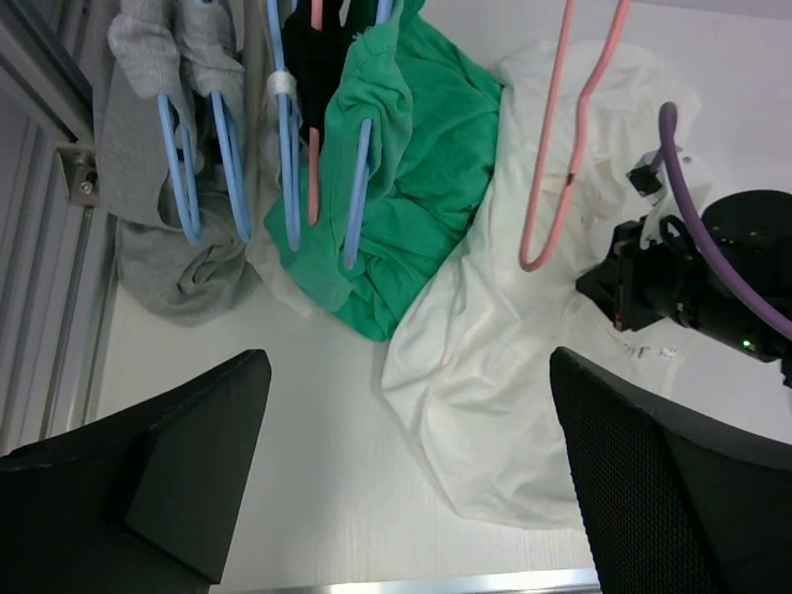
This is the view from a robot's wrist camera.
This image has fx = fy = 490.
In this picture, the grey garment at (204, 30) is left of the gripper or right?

left

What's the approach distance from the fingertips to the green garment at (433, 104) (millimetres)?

393mm

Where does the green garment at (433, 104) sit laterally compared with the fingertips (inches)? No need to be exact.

right by 1in

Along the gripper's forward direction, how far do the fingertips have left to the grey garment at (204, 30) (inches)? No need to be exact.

4in

